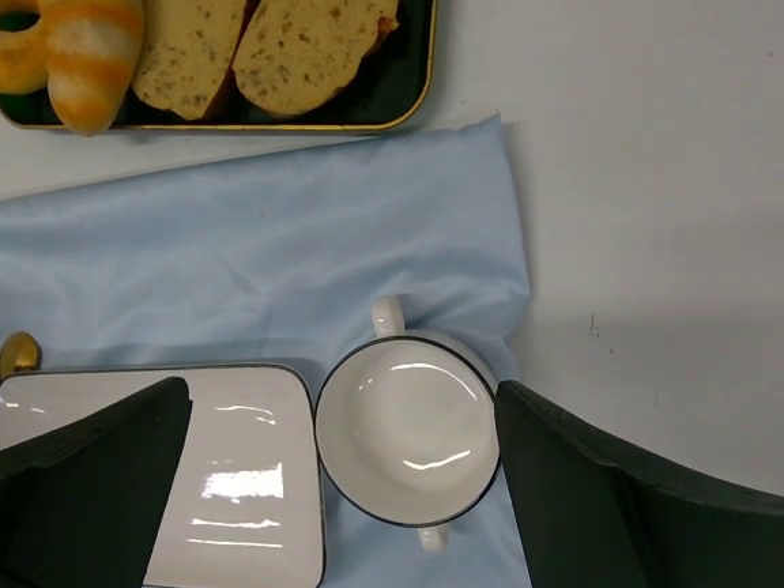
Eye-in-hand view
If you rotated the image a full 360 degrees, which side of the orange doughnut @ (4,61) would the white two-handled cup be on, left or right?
right
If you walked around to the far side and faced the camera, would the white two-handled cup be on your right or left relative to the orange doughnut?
left
